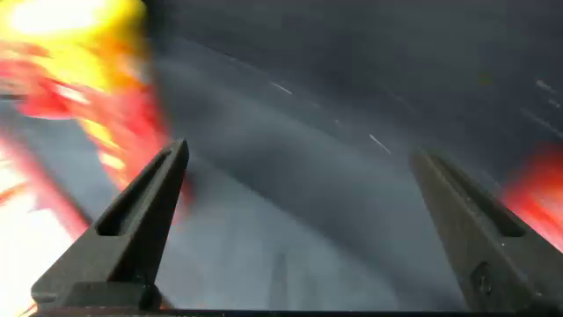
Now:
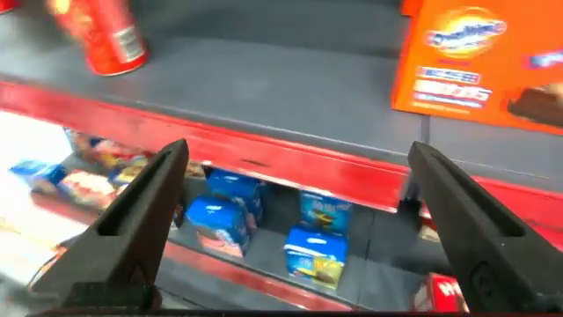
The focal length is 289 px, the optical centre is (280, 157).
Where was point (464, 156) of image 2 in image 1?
out of view
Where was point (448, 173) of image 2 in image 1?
on the gripper
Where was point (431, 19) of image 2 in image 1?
out of view
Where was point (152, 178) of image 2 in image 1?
on the gripper
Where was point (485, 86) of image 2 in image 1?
out of view
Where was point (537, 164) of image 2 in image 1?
out of view
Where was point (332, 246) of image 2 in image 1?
out of view
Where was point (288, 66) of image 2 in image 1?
[334, 296]
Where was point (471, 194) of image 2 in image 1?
on the gripper
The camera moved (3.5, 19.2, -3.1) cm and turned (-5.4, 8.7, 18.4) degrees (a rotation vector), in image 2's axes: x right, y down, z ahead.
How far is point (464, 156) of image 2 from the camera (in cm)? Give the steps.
Same point in image 1: out of view, so can't triangulate
Depth by eye ≈ 21.7 cm
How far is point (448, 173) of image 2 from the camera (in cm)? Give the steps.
Same point in image 1: it moves with the camera, so can't triangulate
Depth by eye ≈ 10.0 cm
